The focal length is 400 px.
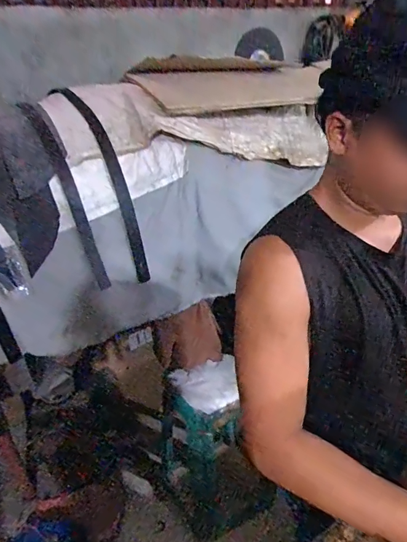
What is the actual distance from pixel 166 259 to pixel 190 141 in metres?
0.31

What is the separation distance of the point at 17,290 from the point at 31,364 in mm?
245

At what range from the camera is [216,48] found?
1.82m

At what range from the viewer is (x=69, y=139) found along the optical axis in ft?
2.97

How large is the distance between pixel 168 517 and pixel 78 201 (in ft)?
4.01

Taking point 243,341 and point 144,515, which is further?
point 144,515

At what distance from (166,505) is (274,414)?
3.811 ft

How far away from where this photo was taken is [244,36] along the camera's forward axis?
1.86 m

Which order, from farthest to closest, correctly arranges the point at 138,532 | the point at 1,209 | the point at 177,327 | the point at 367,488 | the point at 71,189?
the point at 138,532
the point at 177,327
the point at 71,189
the point at 1,209
the point at 367,488

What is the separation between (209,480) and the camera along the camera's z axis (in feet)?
4.66

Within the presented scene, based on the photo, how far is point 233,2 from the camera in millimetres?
1760

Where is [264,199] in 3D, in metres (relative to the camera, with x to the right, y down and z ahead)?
(0.187, -0.221, 1.248)

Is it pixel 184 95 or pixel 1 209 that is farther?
pixel 184 95

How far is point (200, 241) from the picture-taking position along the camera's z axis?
1.15 m

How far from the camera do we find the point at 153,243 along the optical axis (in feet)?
3.47

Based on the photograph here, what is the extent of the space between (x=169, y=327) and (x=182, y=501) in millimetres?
716

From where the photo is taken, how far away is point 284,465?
1.928 ft

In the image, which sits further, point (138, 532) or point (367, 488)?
point (138, 532)

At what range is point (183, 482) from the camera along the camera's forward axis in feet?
4.83

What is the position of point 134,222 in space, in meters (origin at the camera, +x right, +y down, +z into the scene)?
(-0.170, -0.119, 0.994)

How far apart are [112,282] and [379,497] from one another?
0.70 m

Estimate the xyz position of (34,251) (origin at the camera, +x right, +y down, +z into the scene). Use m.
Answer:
(-0.365, -0.042, 0.871)

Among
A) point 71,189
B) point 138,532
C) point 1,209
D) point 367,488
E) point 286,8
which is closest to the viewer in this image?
point 367,488
